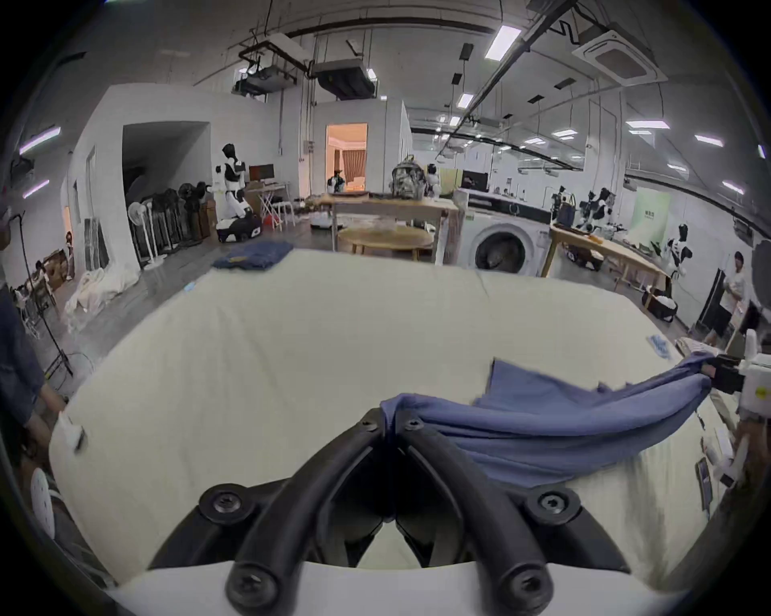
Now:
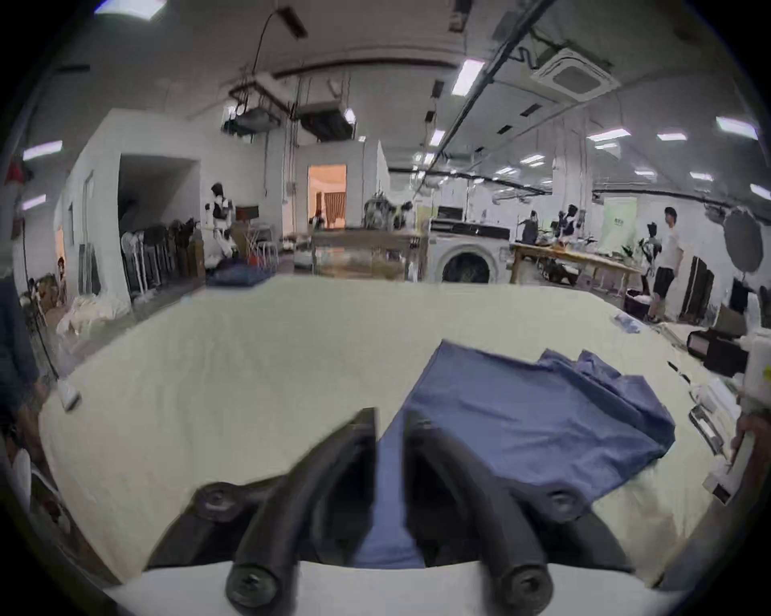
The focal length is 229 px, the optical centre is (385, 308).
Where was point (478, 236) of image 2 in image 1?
[517, 217]
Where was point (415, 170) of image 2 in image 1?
[438, 131]
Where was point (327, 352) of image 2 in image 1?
[368, 381]
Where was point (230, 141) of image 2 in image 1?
[242, 100]
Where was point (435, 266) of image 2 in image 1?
[469, 243]
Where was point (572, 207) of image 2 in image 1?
[605, 191]
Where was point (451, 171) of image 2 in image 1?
[477, 135]
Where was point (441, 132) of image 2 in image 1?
[469, 96]
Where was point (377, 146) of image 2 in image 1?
[401, 106]
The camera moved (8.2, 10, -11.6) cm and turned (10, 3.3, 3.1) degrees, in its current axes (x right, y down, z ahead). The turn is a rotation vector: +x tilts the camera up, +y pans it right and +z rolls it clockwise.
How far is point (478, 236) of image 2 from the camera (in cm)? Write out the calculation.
Same point in image 1: (517, 217)
Lens distortion: too large to triangulate
Depth ~ 143.1 cm
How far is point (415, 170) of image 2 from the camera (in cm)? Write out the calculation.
Same point in image 1: (438, 131)
Lens distortion: too large to triangulate
Depth ~ 739.1 cm
